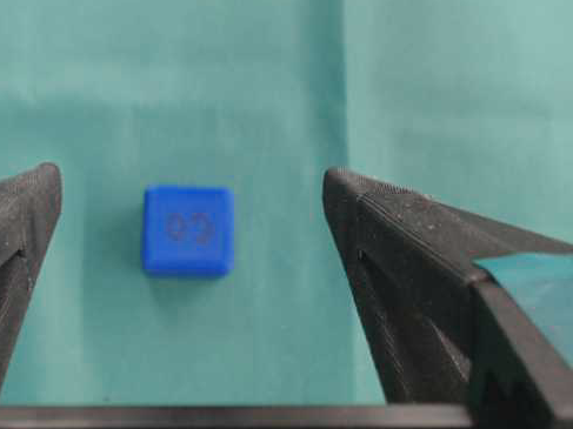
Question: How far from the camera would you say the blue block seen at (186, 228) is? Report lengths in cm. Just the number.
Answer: 32.0

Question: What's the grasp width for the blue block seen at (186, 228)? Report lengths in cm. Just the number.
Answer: 3.8

